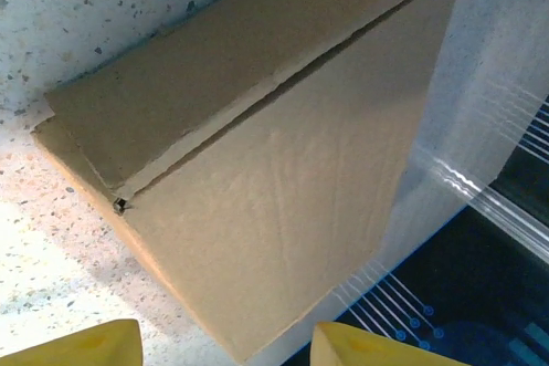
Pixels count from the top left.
My fingers reach the box at (240, 145) once I move 0.5 cm right, 1.7 cm up and 7.3 cm forward.
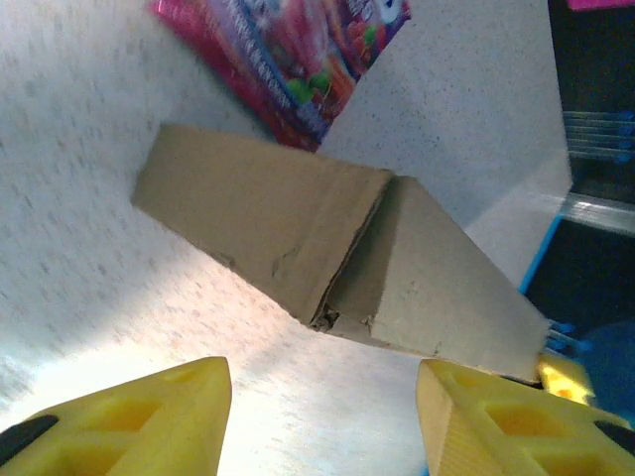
My fingers reach the paper box at (349, 243) once I move 0.8 cm right, 1.9 cm up and 3.4 cm forward.
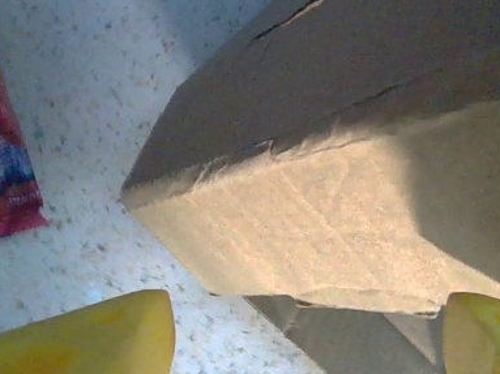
My fingers reach the box at (359, 164) once I move 1.0 cm right, 2.2 cm up and 1.9 cm forward.
